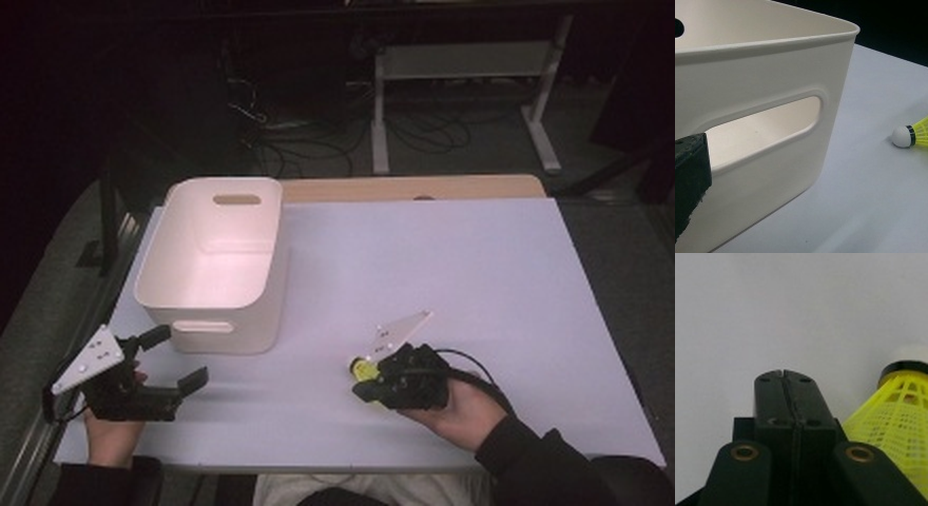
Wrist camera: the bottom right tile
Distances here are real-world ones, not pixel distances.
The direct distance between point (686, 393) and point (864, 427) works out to 4 inches.
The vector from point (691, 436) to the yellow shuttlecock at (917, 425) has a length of 4 inches.
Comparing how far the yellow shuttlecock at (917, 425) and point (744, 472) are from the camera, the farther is the yellow shuttlecock at (917, 425).
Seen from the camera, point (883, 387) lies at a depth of 6 inches.
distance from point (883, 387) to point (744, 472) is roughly 4 inches
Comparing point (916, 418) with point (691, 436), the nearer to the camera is point (916, 418).
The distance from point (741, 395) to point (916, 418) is 3 inches.
